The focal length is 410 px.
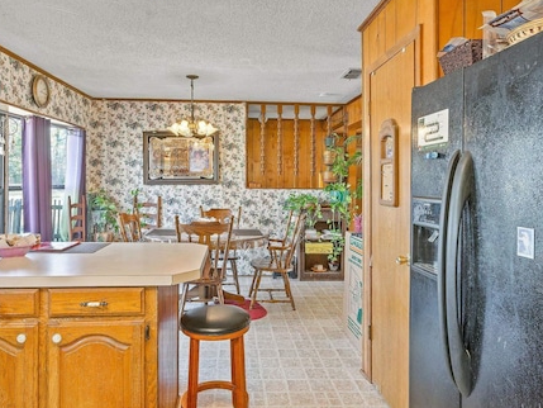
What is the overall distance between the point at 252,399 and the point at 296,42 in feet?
8.48

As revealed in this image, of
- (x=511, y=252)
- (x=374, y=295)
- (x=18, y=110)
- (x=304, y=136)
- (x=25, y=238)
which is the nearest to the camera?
(x=511, y=252)

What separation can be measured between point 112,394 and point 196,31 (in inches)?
95.0

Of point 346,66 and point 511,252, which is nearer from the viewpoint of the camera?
point 511,252

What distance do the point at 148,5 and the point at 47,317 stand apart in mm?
1916

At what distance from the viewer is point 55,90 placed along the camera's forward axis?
4.33 meters

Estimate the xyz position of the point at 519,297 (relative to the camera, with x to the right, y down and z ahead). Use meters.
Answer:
(0.58, 0.22, 1.01)

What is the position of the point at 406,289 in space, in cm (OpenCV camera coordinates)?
(70, 44, 220)

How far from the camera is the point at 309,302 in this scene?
463 cm

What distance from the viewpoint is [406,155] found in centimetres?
219

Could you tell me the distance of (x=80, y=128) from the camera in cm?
507

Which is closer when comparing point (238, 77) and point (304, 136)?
point (238, 77)

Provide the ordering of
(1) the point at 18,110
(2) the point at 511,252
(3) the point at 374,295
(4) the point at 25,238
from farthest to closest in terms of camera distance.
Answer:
(1) the point at 18,110, (3) the point at 374,295, (4) the point at 25,238, (2) the point at 511,252

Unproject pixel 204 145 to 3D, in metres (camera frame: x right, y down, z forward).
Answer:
(-0.95, -0.83, 5.71)

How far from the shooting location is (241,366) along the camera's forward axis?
6.97 ft

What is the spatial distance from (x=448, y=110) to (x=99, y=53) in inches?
123

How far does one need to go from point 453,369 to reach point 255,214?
4750mm

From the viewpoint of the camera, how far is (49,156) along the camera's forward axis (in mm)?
4341

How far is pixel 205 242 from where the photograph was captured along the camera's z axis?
3.66 m

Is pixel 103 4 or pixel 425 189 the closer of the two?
pixel 425 189

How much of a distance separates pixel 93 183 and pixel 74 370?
4.18 metres

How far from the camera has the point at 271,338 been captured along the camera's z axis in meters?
3.52

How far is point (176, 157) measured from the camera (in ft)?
18.7
